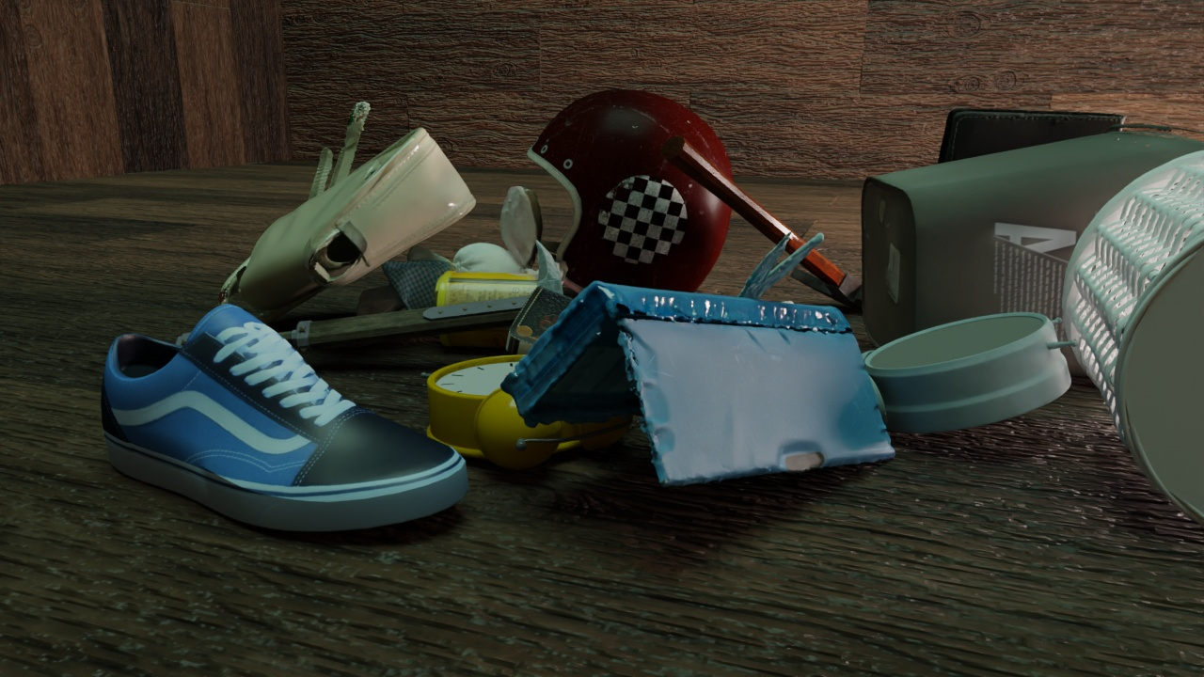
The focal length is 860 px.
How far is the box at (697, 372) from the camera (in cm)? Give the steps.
Edge pixels: (501, 386), (886, 426)
Real size parallel to the image plane ≈ 21.7 cm
Size in pixels = √((886 - 501)² + (426 - 386)²) = 387 px
Distance = focal length × real size / size in pixels = 860 × 21.7 / 387 = 48.2 cm
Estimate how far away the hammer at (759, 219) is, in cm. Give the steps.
Edge pixels: (662, 147), (860, 305)
Real size parallel to the image plane ≈ 24.7 cm
Size in pixels = √((860 - 662)² + (305 - 147)²) = 253 px
Distance = focal length × real size / size in pixels = 860 × 24.7 / 253 = 84.0 cm
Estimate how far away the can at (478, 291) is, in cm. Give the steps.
Edge pixels: (435, 285), (537, 285)
Real size parallel to the image plane ≈ 8.9 cm
Size in pixels = 537 - 435 = 102 px
Distance = focal length × real size / size in pixels = 860 × 8.9 / 102 = 75.0 cm
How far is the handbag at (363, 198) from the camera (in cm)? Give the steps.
Edge pixels: (419, 127), (279, 316)
Real size parallel to the image plane ≈ 21.3 cm
Size in pixels = √((419 - 279)² + (316 - 127)²) = 235 px
Distance = focal length × real size / size in pixels = 860 × 21.3 / 235 = 77.9 cm
